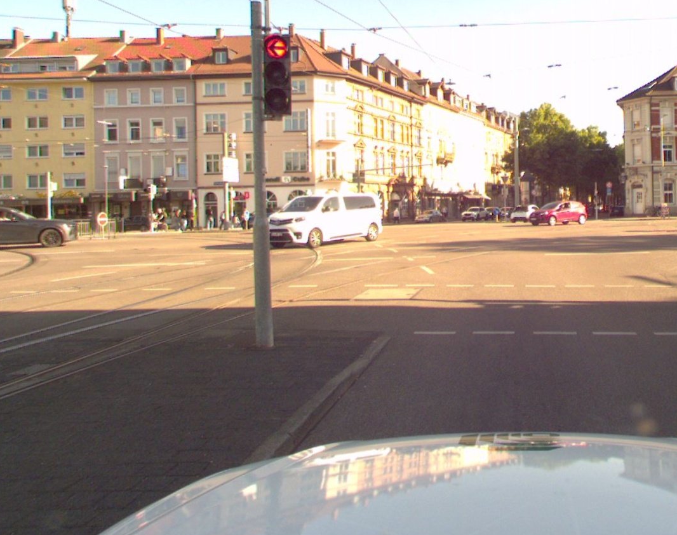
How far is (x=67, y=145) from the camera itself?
218ft

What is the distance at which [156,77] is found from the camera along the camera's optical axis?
6300 cm

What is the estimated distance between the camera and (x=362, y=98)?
63.1 metres

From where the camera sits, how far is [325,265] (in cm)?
1538

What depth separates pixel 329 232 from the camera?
74.5 ft

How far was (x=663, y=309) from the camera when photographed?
7766mm

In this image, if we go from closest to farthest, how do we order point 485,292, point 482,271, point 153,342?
point 153,342 → point 485,292 → point 482,271

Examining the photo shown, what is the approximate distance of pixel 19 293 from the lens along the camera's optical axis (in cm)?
1283

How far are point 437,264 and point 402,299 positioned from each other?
5194mm

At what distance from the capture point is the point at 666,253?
588 inches

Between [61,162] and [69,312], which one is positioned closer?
[69,312]

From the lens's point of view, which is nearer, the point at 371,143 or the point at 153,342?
the point at 153,342

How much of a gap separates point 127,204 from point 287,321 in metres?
60.5

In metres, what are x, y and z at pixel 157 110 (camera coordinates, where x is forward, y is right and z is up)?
(63.63, -16.16, 14.96)

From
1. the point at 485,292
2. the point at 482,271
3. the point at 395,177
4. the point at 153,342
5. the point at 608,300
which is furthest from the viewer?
the point at 395,177

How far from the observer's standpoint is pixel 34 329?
8.76 m

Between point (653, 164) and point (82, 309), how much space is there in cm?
5260

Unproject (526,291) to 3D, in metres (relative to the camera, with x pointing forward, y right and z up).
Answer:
(9.71, 3.07, -0.41)

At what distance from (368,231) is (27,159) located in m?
53.0

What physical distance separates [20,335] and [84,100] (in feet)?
205

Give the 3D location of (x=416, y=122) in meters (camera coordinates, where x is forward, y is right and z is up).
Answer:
(73.47, 9.57, 17.14)

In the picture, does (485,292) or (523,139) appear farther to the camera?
(523,139)

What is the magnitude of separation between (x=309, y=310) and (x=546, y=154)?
2341 inches
